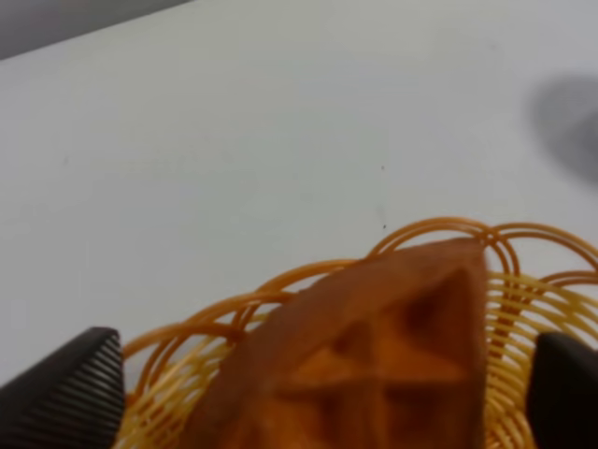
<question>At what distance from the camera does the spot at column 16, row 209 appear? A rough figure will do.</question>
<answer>About 23 centimetres.</answer>
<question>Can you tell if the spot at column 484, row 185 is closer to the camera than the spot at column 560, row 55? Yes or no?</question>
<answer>Yes.</answer>
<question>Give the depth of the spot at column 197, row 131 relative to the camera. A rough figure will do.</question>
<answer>Close to 26 centimetres.</answer>
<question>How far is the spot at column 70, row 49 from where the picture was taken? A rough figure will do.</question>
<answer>It's 29 centimetres away.</answer>
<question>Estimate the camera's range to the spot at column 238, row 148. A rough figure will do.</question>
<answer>Roughly 26 centimetres from the viewpoint.</answer>
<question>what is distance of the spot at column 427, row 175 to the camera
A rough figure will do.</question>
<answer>Somewhere near 26 centimetres.</answer>
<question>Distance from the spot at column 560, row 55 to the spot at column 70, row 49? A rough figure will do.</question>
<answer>About 26 centimetres apart.</answer>
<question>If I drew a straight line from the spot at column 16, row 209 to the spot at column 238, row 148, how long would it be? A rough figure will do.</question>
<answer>Around 10 centimetres, point to point.</answer>
